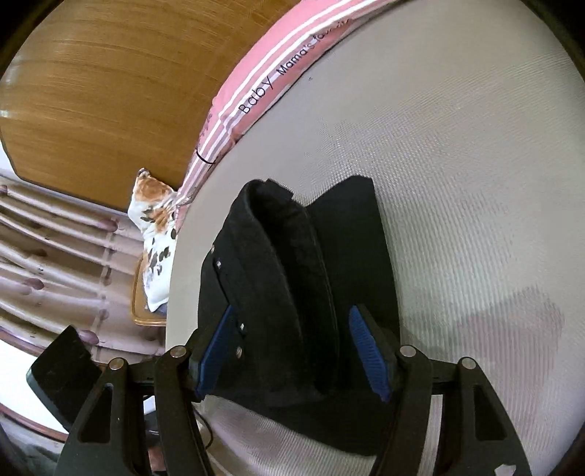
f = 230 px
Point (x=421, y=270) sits 0.123 m from the camera.
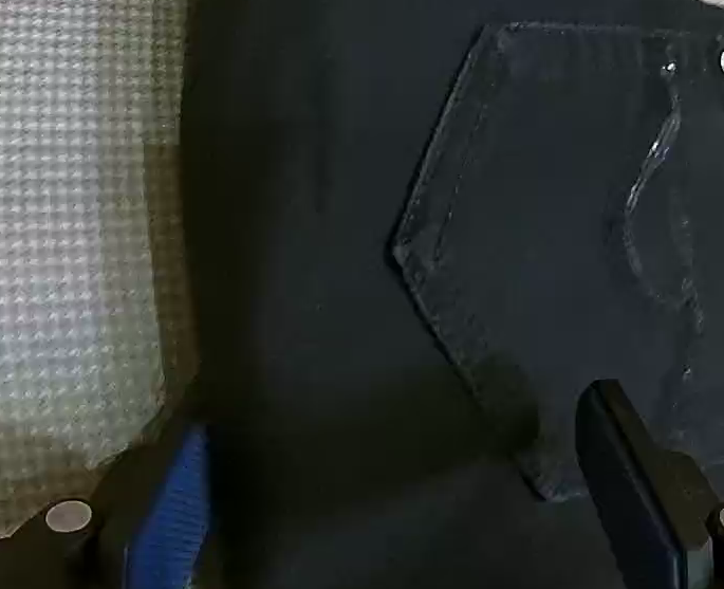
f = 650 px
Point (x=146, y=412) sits 0.117 m from the camera.
